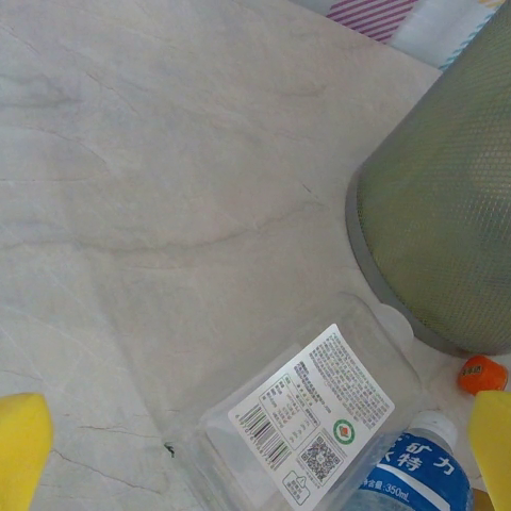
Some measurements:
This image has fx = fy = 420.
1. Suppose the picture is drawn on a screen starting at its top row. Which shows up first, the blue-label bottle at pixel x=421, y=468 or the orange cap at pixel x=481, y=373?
the orange cap
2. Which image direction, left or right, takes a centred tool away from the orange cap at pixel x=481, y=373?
left
